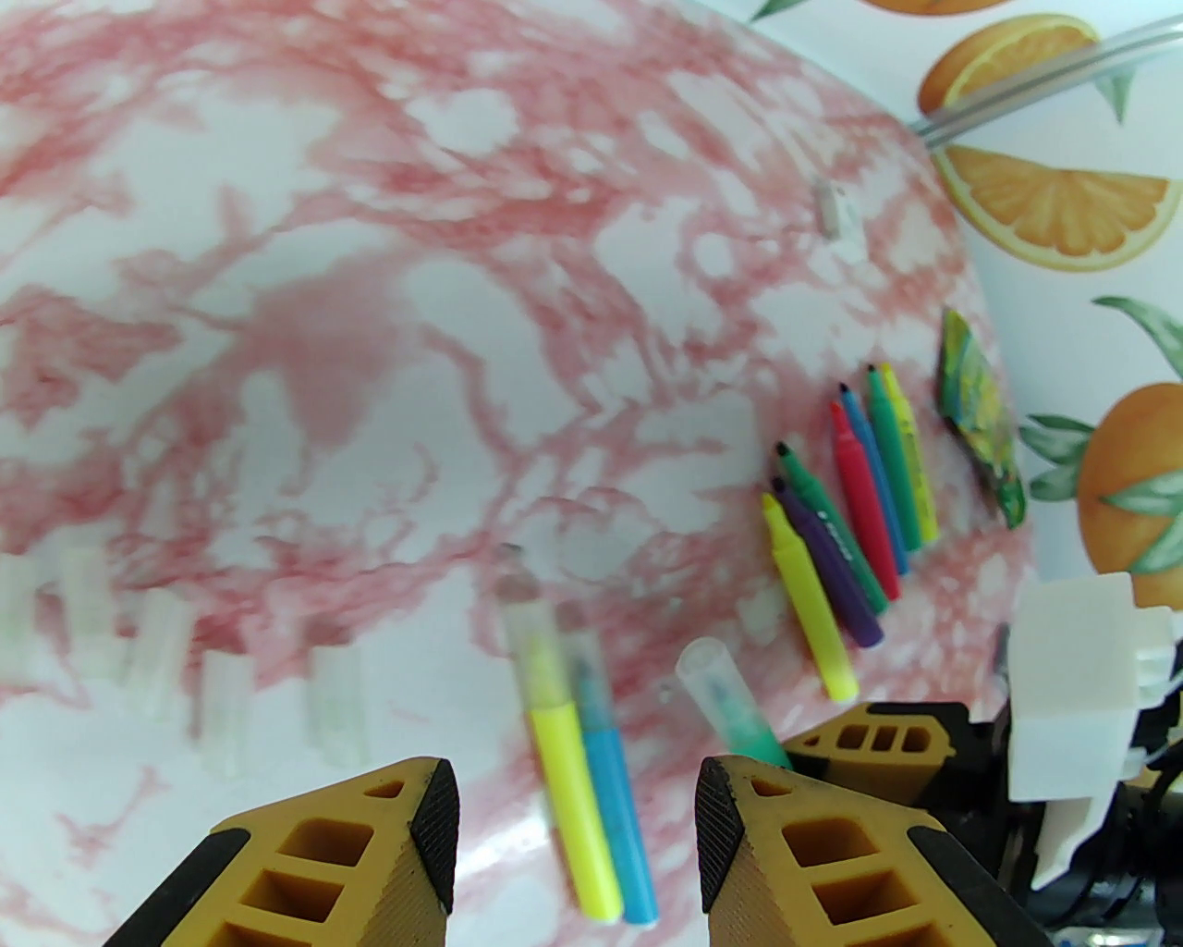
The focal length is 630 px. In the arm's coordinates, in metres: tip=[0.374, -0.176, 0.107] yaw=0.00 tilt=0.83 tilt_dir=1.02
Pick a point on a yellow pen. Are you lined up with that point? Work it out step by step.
Yellow pen: pixel (926, 510)
Going straight down, the gripper lands at: (373, 688)
Gap right in the picture ≈ 0.325 m
Gap up in the picture ≈ 0.075 m
Picture right, in the arm's axes = (cos(yaw), sin(yaw)) = (cos(0.00), sin(0.00)) = (1.000, 0.000)
Picture up, in the arm's axes = (-sin(yaw), cos(yaw)) = (0.000, 1.000)
Move = gap right · picture right + gap up · picture up = 0.325 · (1.000, 0.000) + 0.075 · (0.000, 1.000) = (0.325, 0.075) m
Goal = tip + move = (0.374, -0.176) + (0.325, 0.075) = (0.699, -0.101) m
Length of the move = √(0.325² + 0.075²) = 0.334 m
Lined up (within 0.02 m)? 0.334 ≥ 0.02, so no
